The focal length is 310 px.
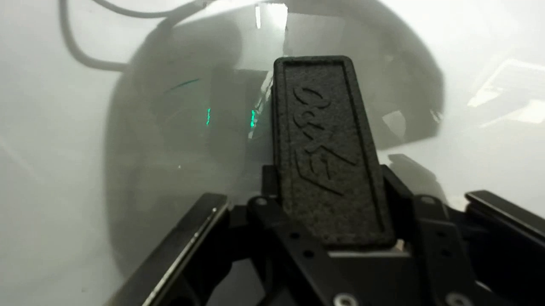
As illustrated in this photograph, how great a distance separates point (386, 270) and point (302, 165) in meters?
0.065

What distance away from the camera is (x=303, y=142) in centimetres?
15.3

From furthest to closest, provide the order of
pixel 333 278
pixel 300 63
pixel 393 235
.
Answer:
pixel 300 63 → pixel 393 235 → pixel 333 278

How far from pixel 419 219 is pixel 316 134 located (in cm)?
6.5

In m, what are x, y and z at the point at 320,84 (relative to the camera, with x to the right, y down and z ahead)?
(0.028, -0.039, 0.174)

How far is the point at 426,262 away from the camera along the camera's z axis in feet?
0.268

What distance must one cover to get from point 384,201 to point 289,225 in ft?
0.185

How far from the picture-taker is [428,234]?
0.313 ft

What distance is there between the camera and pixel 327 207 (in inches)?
5.34

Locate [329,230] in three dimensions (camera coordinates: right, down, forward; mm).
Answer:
(24, 32, 130)

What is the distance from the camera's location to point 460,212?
0.407 feet

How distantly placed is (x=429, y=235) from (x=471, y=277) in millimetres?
20

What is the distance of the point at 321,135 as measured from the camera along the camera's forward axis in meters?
0.155

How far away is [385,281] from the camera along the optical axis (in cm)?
8.5

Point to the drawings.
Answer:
(187, 83)

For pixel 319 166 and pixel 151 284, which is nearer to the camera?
pixel 151 284

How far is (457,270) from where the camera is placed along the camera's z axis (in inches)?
3.08

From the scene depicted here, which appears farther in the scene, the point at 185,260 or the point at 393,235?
the point at 393,235
